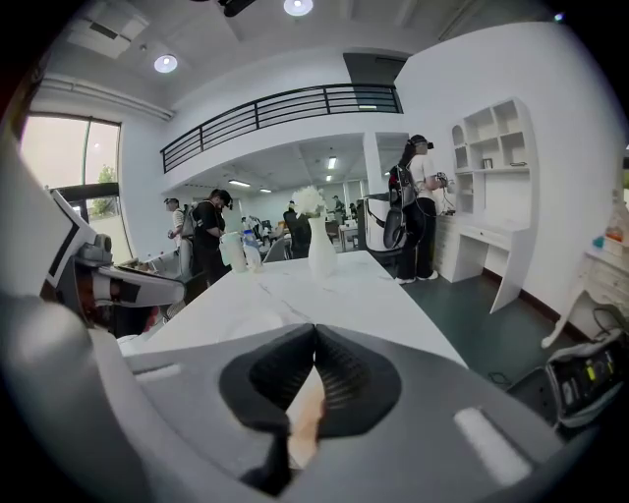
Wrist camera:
Find the depth of the spot at pixel [395, 146]. (Unit: m) A rough figure will do.
3.1
Let me check the distance from the spot at pixel [228, 257] to the spot at pixel [395, 146]. (Unit: m) A rough figure will do.
4.4
If I'm looking through this camera, how far away is the spot at pixel [214, 324]? (Unit: m) A rough figure will do.
0.3
depth from camera for the spot at pixel [440, 288]
(Unit: m) A rough figure will do.
1.3
What's the depth of the spot at pixel [186, 213] in this frame? (Unit: m) A rough figure will do.
1.2
Which is closest to the camera between the spot at pixel [228, 257] and the spot at pixel [191, 230]?
spot at pixel [228, 257]
